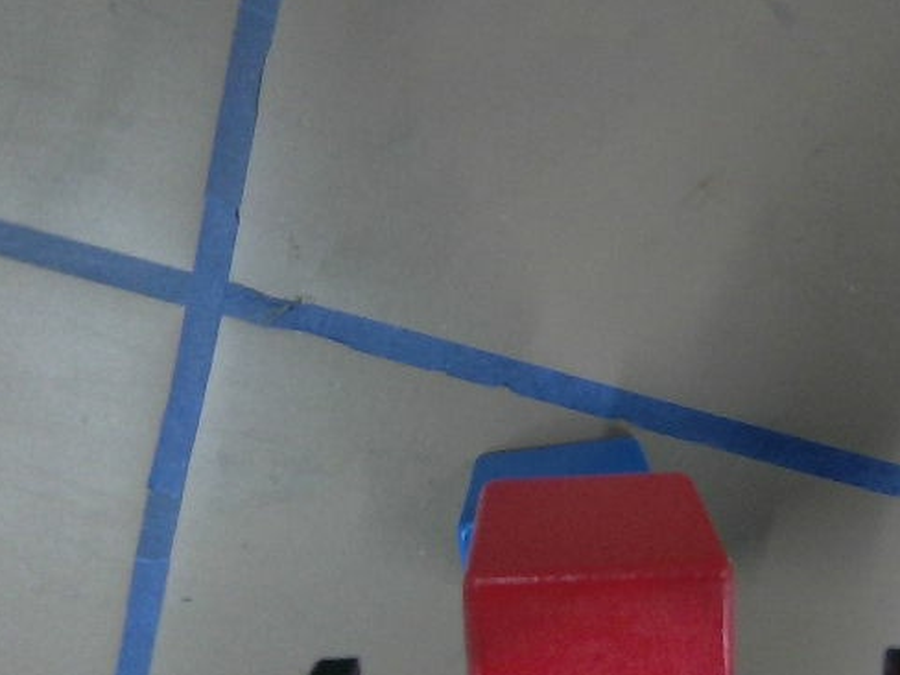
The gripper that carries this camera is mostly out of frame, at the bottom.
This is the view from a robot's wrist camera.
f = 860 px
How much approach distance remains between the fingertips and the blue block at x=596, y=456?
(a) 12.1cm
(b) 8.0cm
b

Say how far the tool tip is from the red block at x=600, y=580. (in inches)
0.7in

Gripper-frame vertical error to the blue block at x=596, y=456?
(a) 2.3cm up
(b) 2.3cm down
a

